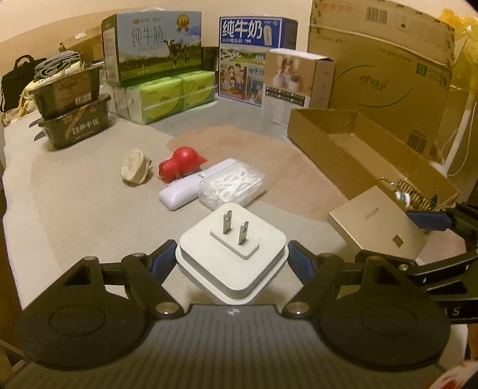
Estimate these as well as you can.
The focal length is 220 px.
Suppose a depth sensor read the white square plug adapter as exactly as far away as the red toy, and the reading for the red toy was accurate. Was the reading for the white square plug adapter too low or too high? too high
Suppose a depth sensor read the red toy as exactly as far away as the white square plug adapter, and the reading for the white square plug adapter was accurate. Was the reading for the red toy too low or too high? too low
